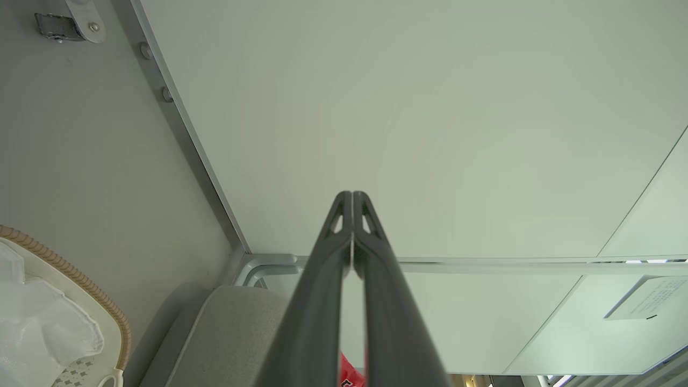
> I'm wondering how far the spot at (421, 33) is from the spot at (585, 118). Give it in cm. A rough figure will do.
38 cm
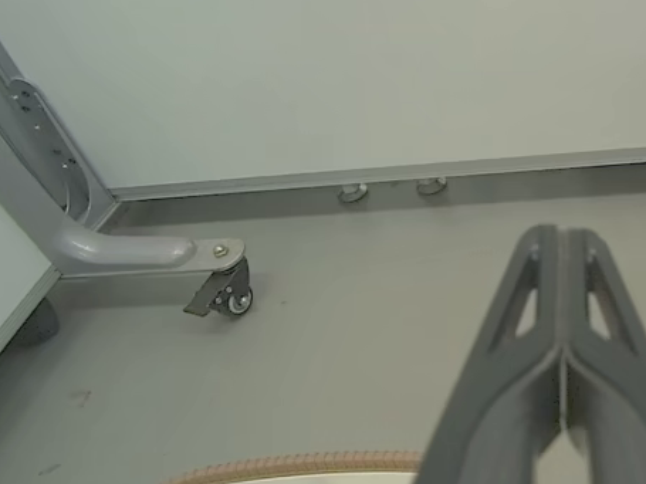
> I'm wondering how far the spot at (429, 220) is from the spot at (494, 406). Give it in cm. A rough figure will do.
79 cm
